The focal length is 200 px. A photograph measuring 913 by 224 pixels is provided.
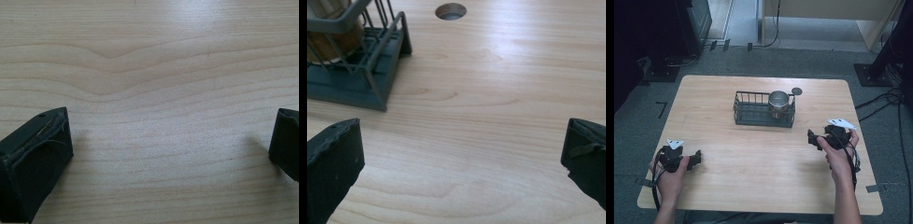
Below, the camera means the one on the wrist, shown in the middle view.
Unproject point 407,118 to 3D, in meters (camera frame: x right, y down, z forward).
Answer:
(-0.051, 0.007, 0.207)

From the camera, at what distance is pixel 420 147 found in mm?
190

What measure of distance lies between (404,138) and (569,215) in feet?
0.495

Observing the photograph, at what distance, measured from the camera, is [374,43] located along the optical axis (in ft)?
0.595

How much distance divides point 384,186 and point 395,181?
0.010 metres

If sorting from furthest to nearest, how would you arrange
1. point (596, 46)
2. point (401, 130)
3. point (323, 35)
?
point (596, 46)
point (401, 130)
point (323, 35)

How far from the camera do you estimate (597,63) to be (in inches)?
9.64

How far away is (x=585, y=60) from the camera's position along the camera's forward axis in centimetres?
24.8

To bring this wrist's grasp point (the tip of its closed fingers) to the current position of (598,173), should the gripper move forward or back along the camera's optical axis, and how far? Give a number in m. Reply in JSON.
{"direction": "back", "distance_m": 0.042}

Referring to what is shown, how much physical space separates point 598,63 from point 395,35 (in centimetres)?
23.7

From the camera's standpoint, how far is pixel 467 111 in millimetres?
212

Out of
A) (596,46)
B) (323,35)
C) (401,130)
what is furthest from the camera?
(596,46)

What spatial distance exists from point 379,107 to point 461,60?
0.375ft

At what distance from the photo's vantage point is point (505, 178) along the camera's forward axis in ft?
0.568

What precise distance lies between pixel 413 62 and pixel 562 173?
0.198 metres

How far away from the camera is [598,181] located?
0.072 meters

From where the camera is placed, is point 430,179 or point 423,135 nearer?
point 430,179

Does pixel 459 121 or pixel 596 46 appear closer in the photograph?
pixel 459 121

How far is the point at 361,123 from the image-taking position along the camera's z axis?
205 millimetres

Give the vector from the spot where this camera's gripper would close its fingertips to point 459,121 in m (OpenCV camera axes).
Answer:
(0.001, 0.003, 0.092)

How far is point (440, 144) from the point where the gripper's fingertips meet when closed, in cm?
8.4

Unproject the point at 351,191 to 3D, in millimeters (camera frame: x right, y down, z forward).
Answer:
(-90, 68, 168)

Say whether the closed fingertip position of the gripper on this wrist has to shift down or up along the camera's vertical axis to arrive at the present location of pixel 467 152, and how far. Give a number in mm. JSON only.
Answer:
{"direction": "down", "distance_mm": 31}

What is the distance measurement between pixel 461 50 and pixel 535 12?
5.39 inches

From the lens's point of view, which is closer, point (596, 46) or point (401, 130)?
point (401, 130)

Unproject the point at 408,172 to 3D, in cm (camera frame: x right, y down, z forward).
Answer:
(-4.3, 5.3, 17.7)

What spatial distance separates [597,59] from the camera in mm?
249
